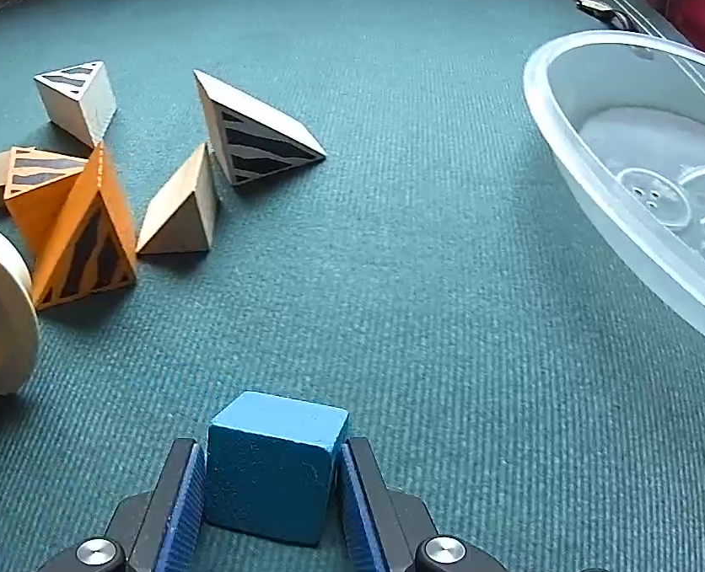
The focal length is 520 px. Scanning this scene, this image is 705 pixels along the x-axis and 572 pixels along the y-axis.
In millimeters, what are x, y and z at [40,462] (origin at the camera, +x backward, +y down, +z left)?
(-124, 51, 89)

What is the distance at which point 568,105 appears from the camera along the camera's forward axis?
0.231 metres

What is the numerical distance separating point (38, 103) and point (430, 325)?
27.0 centimetres

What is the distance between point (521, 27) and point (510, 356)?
27.8 centimetres

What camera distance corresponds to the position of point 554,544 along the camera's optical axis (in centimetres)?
11.5

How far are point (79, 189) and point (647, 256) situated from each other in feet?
0.591

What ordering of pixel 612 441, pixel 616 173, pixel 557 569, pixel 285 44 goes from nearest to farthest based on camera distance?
pixel 557 569, pixel 612 441, pixel 616 173, pixel 285 44

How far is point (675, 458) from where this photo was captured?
0.129 metres

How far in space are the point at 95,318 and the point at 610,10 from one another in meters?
0.428

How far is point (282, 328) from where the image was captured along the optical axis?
0.518 feet

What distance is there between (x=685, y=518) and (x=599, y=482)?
3.2 centimetres

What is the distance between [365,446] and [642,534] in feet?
0.276

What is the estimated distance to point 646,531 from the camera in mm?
116

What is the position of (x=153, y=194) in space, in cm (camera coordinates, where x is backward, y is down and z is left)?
(-20.0, -3.9, 8.0)

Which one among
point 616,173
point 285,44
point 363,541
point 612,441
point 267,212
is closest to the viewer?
point 363,541

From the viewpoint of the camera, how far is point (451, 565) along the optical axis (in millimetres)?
75

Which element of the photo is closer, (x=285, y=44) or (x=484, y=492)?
(x=484, y=492)

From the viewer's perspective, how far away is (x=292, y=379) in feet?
0.480

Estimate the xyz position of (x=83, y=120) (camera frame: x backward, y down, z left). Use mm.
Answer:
(-210, -79, 122)

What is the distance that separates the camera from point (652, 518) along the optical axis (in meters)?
0.118

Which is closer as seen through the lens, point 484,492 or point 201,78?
point 484,492

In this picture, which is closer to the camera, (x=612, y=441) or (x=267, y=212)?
(x=612, y=441)

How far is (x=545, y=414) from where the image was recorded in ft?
0.458
